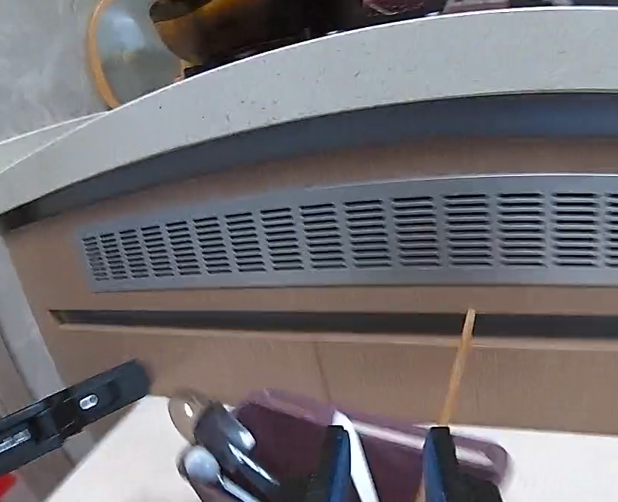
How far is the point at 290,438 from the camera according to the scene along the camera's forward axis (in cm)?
29.2

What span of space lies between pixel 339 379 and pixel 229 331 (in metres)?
0.124

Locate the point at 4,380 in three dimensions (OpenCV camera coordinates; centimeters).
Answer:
(-46.7, 16.7, 56.9)

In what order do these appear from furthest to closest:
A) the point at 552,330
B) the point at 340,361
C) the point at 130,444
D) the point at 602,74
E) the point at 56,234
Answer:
the point at 56,234 > the point at 130,444 > the point at 340,361 > the point at 552,330 > the point at 602,74

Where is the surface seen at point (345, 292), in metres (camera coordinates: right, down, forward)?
(0.029, 0.033, 0.372)

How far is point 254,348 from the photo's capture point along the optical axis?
44.4cm

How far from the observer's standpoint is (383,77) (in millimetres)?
276

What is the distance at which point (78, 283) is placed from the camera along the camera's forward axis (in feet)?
1.785

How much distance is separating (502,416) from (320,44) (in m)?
0.321

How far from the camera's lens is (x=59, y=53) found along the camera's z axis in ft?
2.206

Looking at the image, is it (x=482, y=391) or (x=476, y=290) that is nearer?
(x=476, y=290)

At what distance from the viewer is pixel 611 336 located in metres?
0.290

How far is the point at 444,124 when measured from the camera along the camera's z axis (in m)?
0.294

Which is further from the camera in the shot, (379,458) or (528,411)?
(528,411)

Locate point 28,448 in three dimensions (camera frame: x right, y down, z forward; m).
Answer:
(-0.107, 0.066, 0.137)

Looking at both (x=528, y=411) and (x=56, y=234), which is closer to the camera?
(x=528, y=411)

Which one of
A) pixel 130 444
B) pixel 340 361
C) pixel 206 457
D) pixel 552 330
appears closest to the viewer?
pixel 206 457

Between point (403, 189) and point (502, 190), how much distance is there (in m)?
0.069

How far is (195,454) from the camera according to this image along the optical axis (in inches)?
10.49

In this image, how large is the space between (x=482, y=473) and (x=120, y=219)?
0.416 metres

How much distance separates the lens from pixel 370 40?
0.271 metres

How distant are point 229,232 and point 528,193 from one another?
0.246m

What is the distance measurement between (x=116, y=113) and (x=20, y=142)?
36.7 cm
